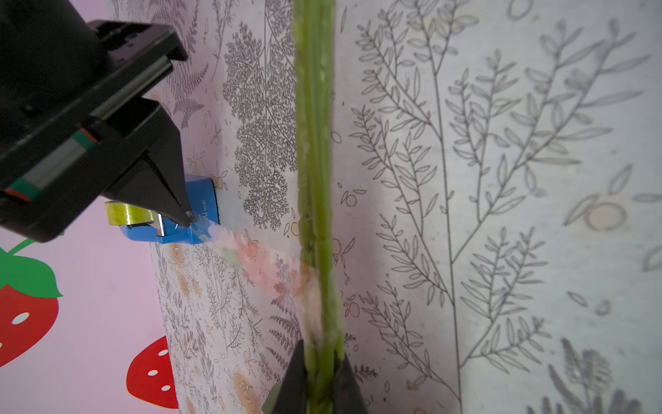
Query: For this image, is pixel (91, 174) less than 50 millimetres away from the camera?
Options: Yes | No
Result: No
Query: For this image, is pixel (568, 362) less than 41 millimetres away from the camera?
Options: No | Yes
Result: No
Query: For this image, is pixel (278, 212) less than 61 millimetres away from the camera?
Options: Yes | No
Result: No
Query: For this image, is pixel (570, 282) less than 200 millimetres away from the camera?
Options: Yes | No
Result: Yes
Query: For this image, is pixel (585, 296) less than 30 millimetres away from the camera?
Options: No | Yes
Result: No
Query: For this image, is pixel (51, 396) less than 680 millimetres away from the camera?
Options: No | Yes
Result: Yes
